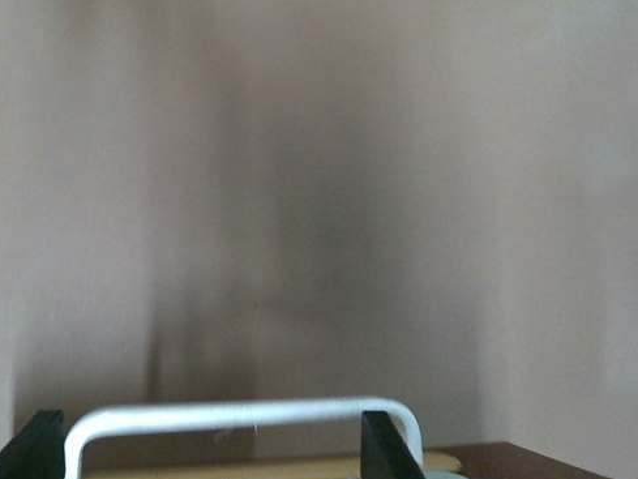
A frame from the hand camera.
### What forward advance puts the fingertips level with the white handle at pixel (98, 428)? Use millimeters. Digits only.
110

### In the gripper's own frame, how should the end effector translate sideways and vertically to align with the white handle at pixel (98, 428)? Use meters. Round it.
left: 0.07 and down: 0.06

